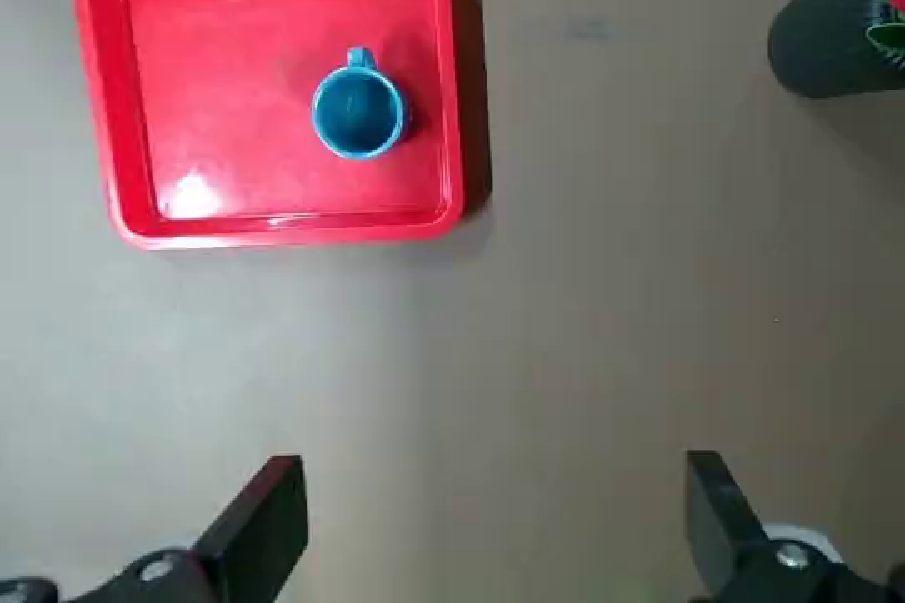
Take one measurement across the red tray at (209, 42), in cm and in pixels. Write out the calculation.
Actual size ≈ 32.6 cm
Edge pixels: (94, 104), (455, 83)
Size in pixels = √((455 - 94)² + (104 - 83)²) = 362 px
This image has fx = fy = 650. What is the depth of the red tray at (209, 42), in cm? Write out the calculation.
Depth = focal length · actual size / size in pixels = 650 · 32.6 / 362 = 58.5 cm
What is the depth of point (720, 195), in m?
0.60
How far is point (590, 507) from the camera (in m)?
0.66
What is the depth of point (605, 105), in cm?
58.9
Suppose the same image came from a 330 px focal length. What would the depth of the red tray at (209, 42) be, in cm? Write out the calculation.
Depth = focal length · actual size / size in pixels = 330 · 32.6 / 362 = 29.7 cm
